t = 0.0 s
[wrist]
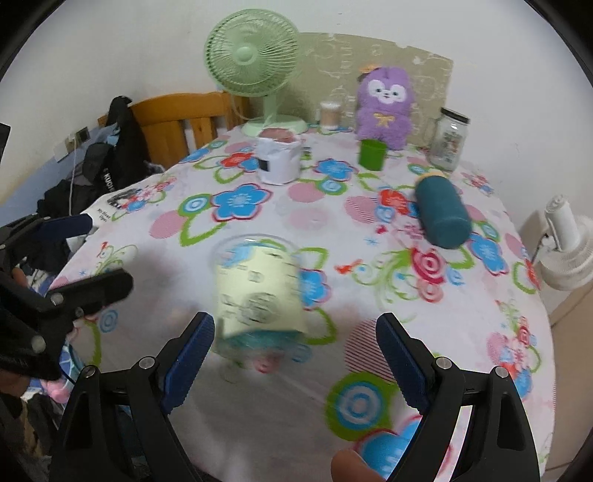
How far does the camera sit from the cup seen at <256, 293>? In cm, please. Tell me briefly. Depth: 13 cm.
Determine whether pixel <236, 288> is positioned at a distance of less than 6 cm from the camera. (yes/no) no
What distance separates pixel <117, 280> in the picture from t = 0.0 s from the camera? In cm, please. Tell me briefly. The camera is 9 cm from pixel <117, 280> in the picture from t = 0.0 s.
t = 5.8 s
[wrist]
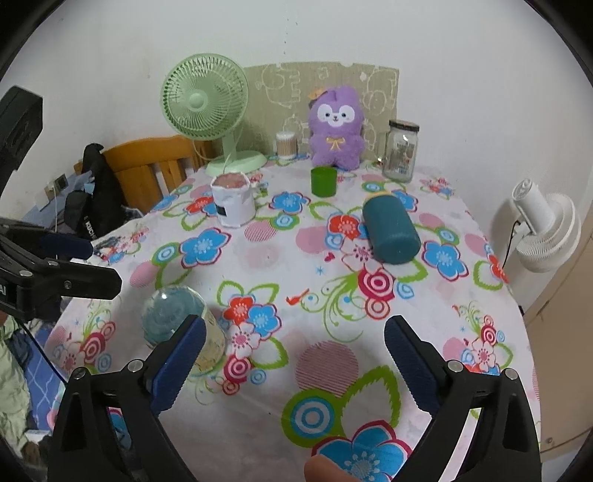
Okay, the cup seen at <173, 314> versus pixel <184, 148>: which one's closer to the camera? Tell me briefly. the cup seen at <173, 314>
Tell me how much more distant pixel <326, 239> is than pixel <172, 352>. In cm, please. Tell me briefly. Pixel <326, 239> is farther by 26 cm.
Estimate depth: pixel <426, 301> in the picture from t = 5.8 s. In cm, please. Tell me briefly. Maybe 24 cm.
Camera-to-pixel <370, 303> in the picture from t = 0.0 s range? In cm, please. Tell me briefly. Maybe 20 cm.
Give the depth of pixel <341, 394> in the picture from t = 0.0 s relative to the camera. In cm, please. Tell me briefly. Approximately 14 cm.
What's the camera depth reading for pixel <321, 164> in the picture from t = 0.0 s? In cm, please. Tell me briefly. About 39 cm.
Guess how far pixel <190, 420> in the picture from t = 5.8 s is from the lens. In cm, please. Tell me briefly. Around 15 cm.
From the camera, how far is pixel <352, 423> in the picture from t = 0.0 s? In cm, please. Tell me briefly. I'd estimate 13 cm.
